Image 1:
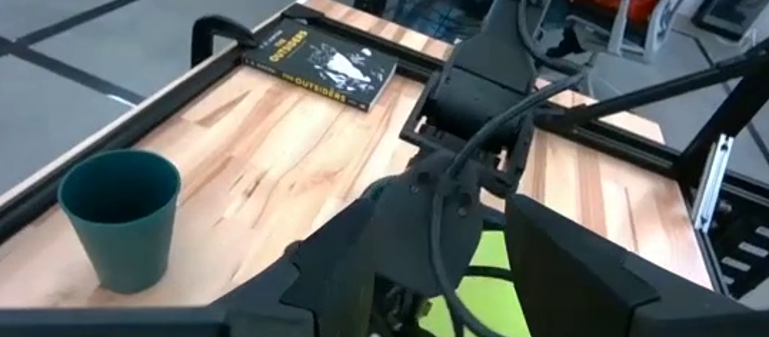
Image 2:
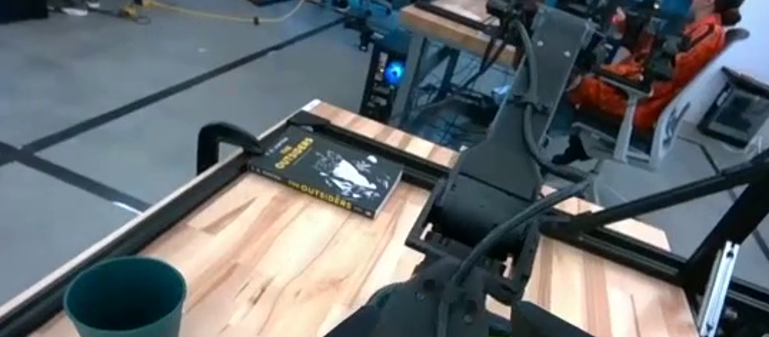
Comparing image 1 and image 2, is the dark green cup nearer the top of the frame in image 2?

no

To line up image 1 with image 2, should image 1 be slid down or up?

down

